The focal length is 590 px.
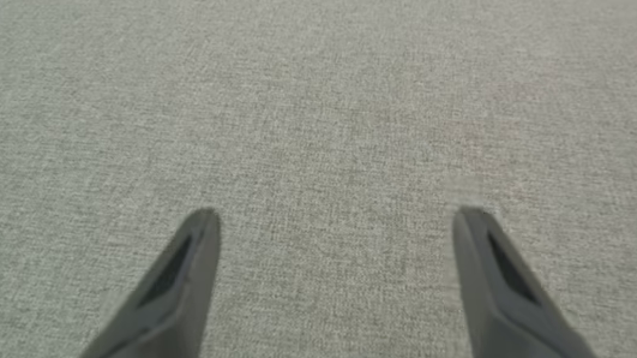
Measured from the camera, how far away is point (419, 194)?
205mm

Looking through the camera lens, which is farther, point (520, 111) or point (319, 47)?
point (319, 47)

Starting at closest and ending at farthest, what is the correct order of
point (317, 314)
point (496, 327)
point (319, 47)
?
point (496, 327)
point (317, 314)
point (319, 47)

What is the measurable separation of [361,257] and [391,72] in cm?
10.3

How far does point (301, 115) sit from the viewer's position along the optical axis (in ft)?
0.769

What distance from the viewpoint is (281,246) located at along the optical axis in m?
0.189

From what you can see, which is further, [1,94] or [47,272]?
[1,94]

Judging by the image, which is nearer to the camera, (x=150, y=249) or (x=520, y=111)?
(x=150, y=249)

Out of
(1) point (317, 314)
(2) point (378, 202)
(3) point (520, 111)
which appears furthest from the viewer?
(3) point (520, 111)

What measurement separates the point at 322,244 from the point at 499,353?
114mm

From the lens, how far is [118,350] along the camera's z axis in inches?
2.99

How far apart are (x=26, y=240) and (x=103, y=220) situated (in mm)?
24

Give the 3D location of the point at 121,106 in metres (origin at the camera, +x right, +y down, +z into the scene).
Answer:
(-0.080, -0.029, 0.238)

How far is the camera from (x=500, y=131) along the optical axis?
0.231m

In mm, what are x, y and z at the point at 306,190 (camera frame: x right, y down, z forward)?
(-5, 4, 205)

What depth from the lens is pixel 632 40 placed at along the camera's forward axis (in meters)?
0.299

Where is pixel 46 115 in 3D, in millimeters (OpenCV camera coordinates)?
(-108, -25, 233)

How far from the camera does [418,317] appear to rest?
17.3cm

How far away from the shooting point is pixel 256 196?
20.3 cm

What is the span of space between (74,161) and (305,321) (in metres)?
0.106

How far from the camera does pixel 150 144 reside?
0.726 ft

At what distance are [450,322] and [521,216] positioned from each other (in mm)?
50

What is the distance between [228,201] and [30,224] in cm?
6.5
